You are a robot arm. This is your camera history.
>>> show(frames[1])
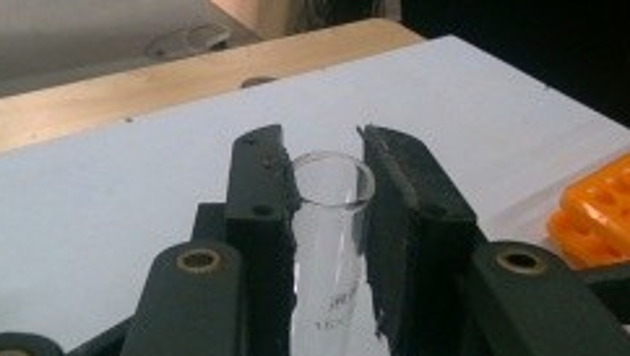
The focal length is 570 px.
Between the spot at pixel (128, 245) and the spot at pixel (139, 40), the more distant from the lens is the spot at pixel (139, 40).
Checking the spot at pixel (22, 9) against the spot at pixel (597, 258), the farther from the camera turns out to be the spot at pixel (22, 9).
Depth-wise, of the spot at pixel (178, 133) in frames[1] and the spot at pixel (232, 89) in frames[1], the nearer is the spot at pixel (178, 133) in frames[1].
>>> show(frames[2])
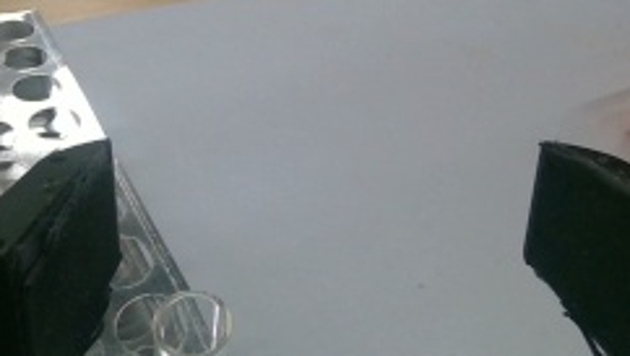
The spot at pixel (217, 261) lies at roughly 25.8 centimetres from the camera.
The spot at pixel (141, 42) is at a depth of 37.6 centimetres.
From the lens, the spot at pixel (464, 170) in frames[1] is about 44.8 centimetres away.
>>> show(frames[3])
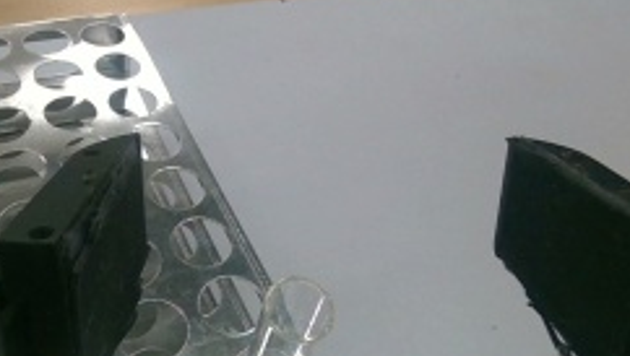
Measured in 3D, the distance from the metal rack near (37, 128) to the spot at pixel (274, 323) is 10.9 centimetres.
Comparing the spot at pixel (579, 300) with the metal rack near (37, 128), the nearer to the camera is the spot at pixel (579, 300).
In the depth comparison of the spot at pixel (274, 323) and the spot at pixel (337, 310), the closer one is the spot at pixel (274, 323).
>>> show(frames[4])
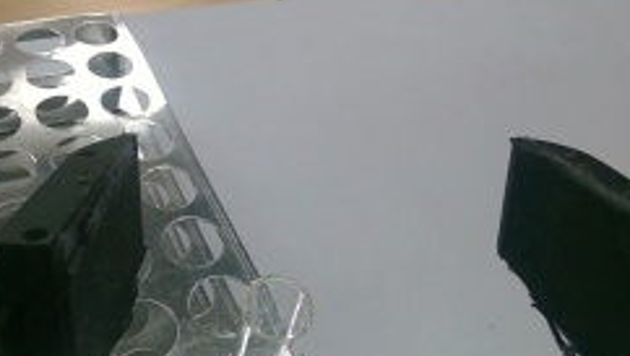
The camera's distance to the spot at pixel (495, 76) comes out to 41.3 centimetres.
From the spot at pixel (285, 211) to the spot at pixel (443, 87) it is 16.7 centimetres.
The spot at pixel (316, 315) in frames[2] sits 24.7 centimetres from the camera.
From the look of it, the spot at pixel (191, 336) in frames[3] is 15.2 centimetres from the camera.
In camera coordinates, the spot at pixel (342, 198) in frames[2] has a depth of 30.1 centimetres.
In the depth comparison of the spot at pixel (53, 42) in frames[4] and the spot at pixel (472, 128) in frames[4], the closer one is the spot at pixel (53, 42) in frames[4].
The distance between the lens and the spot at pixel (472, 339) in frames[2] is 25.3 centimetres.
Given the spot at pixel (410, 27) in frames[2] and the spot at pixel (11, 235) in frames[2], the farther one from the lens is the spot at pixel (410, 27) in frames[2].
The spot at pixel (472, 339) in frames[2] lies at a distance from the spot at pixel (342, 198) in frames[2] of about 9.3 centimetres.
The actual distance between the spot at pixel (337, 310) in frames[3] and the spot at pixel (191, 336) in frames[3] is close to 11.2 centimetres.
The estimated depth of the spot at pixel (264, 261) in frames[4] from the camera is 26.2 centimetres.
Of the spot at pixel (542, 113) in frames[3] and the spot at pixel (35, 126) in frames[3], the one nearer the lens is the spot at pixel (35, 126) in frames[3].
